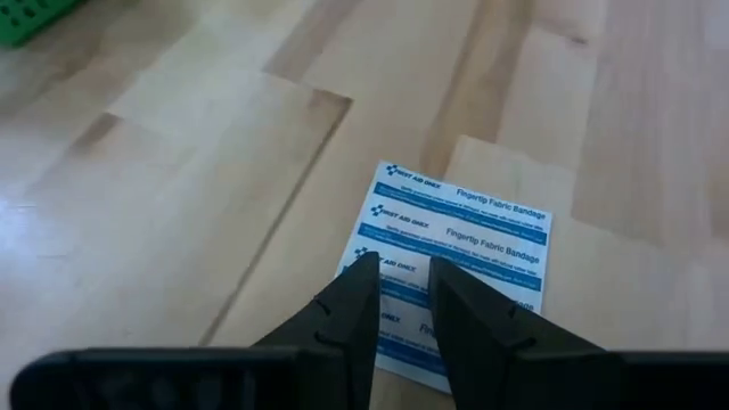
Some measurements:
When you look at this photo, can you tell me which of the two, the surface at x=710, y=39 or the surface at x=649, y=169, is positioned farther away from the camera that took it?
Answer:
the surface at x=710, y=39
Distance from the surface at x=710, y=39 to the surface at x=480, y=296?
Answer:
0.183 m
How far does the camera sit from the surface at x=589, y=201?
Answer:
0.126 m
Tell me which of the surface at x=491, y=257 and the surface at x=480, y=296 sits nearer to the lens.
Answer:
the surface at x=480, y=296
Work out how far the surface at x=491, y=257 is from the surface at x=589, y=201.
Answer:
0.042 m
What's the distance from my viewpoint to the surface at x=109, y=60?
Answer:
0.157 m
